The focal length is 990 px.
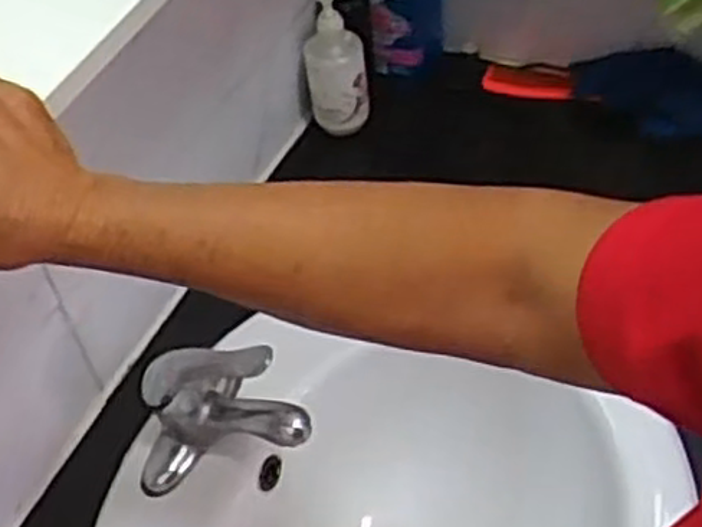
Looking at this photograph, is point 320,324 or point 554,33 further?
point 554,33

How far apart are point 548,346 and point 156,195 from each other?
19.8 cm

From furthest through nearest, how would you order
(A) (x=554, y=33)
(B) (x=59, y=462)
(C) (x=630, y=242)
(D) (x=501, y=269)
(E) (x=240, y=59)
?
1. (A) (x=554, y=33)
2. (E) (x=240, y=59)
3. (B) (x=59, y=462)
4. (D) (x=501, y=269)
5. (C) (x=630, y=242)

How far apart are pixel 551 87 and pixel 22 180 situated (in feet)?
2.437

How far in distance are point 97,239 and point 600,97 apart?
724 millimetres

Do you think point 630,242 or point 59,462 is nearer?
point 630,242

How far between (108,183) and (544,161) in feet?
2.194

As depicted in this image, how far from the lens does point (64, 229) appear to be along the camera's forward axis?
463 mm

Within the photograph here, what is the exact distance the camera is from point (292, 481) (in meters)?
0.908

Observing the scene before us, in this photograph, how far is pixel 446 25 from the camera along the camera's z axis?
1.088 metres

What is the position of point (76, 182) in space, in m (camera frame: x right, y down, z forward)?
(-0.130, -0.039, 0.471)

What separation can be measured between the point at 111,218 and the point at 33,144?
55mm

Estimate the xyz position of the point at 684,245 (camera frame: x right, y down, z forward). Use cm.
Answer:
(12.6, -0.7, 37.3)

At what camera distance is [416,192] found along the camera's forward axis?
457mm

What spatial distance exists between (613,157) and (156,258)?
0.699 metres

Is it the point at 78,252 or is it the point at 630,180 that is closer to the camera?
the point at 78,252

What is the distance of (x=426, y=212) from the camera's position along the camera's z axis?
1.465ft

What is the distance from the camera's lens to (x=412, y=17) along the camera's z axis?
1.066 meters

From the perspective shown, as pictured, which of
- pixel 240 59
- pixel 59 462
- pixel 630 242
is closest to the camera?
pixel 630 242

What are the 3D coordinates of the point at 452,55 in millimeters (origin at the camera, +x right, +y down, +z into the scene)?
(114, -234, 1117)

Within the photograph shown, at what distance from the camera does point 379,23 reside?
1061 millimetres

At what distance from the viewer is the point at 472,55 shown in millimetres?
1118

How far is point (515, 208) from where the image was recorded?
1.448 feet
